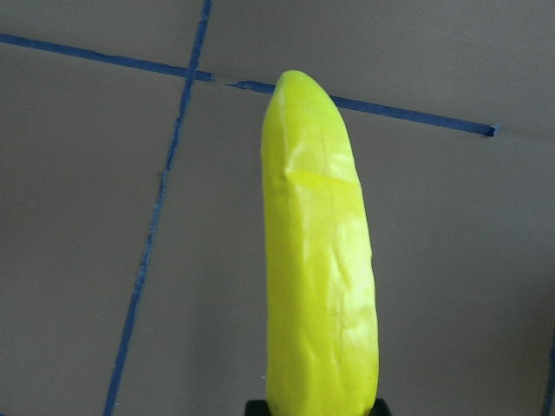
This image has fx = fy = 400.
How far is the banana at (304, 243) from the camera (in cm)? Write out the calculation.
Physical size ≈ 3.4 cm
Opposite edges: (265, 244), (369, 242)
Size in the image = √((369 − 265)² + (244 − 242)²) = 104 px
Depth = focal length × physical size / size in the image = 400 × 3.4 / 104 = 13.1 cm
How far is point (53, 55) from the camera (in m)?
0.438
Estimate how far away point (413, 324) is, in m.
0.375
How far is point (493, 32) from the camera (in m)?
0.383
